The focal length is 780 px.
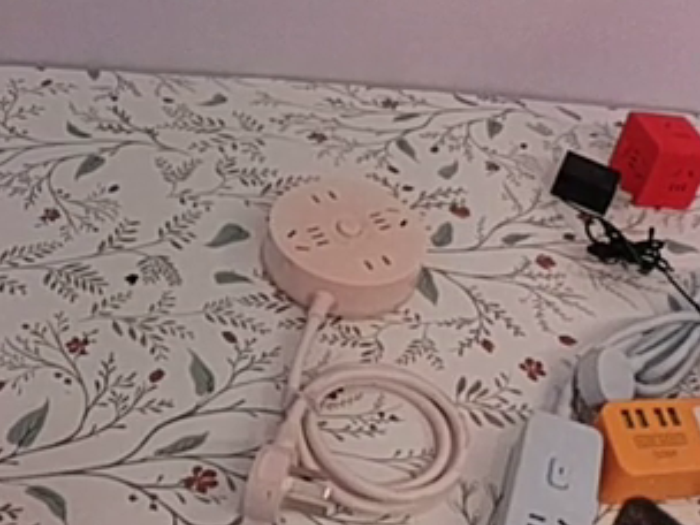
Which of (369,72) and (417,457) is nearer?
(417,457)

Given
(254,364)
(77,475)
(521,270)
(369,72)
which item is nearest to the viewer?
(77,475)

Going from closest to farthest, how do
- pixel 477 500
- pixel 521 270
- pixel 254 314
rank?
pixel 477 500
pixel 254 314
pixel 521 270

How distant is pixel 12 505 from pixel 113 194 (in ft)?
0.786

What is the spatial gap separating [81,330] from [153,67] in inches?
11.85

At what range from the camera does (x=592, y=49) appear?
2.315 ft

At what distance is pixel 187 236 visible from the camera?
1.627 ft

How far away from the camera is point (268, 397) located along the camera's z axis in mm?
416

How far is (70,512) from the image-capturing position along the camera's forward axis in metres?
0.338

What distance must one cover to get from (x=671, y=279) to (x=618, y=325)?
0.048 metres

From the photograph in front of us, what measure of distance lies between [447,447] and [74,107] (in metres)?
0.385

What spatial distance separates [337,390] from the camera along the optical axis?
0.429 meters

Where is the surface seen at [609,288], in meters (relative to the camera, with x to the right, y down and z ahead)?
(0.182, 0.022, 0.534)

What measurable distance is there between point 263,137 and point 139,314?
20.9cm

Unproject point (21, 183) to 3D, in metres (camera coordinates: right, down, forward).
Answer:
(-0.223, -0.051, 0.501)

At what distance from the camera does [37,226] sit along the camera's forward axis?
1.550ft

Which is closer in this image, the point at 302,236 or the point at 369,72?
the point at 302,236

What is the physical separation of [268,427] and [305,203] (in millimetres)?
156

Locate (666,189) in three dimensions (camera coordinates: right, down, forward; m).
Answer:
(0.261, -0.053, 0.610)

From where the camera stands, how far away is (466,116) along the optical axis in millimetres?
676

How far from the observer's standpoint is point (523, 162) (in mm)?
637

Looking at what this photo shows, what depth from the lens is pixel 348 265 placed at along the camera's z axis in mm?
462
